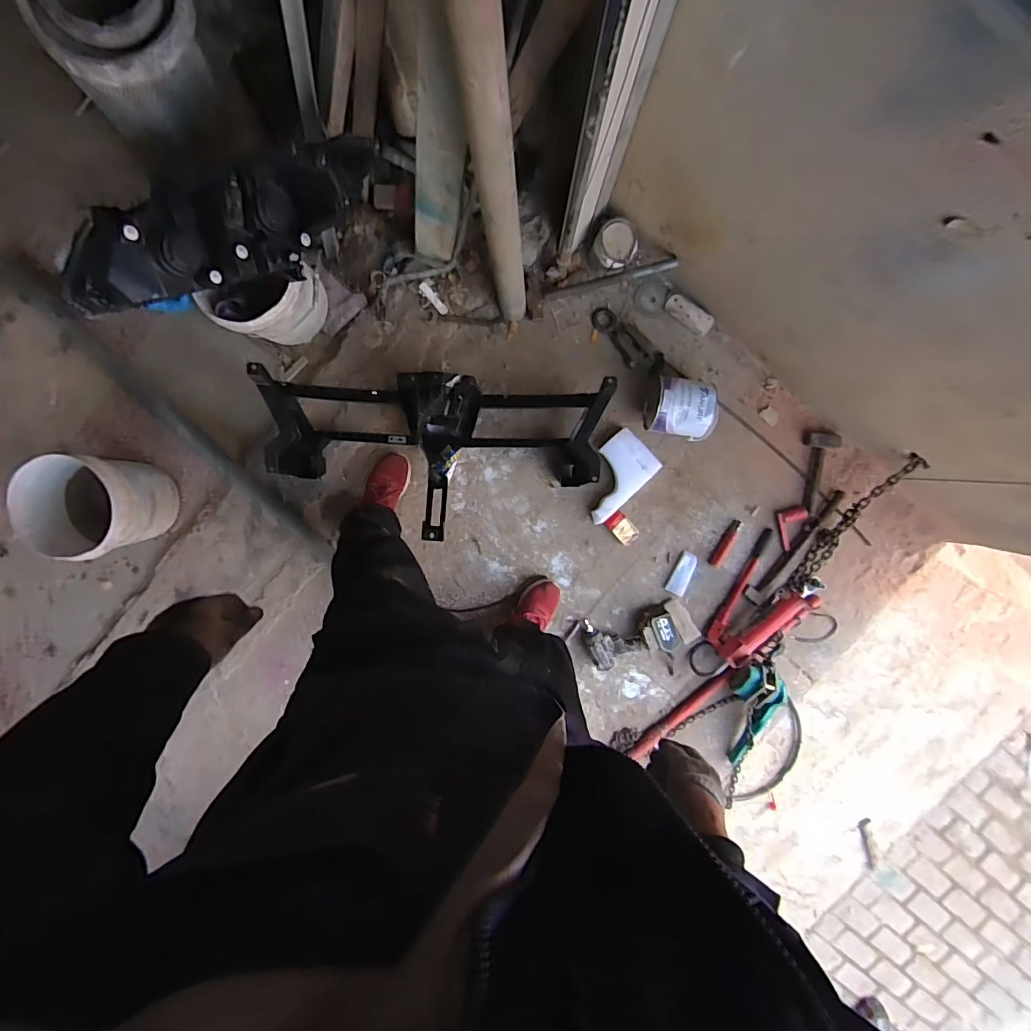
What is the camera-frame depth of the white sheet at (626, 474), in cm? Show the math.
Edges: (592, 520), (657, 458)
Physical span across the line of sight ≈ 25.8 cm
Span in the image = sqrt((657 - 592)^2 + (520 - 458)^2) = 90 px
Focal length ≈ 490 px
Depth = focal length * physical span / span in the image = 490 * 25.8 / 90 = 140.5 cm
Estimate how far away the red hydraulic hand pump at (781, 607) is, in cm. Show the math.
Edges: (721, 664), (816, 590)
Physical span across the line of sight ≈ 35.2 cm
Span in the image = sqrt((816 - 721)^2 + (664 - 590)^2) = 120 px
Depth = focal length * physical span / span in the image = 490 * 35.2 / 120 = 143.7 cm
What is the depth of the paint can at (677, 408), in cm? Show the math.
Edges: (648, 399), (717, 417)
Physical span across the line of sight ≈ 19.7 cm
Span in the image = sqrt((717 - 648)^2 + (417 - 399)^2) = 71 px
Depth = focal length * physical span / span in the image = 490 * 19.7 / 71 = 136.0 cm
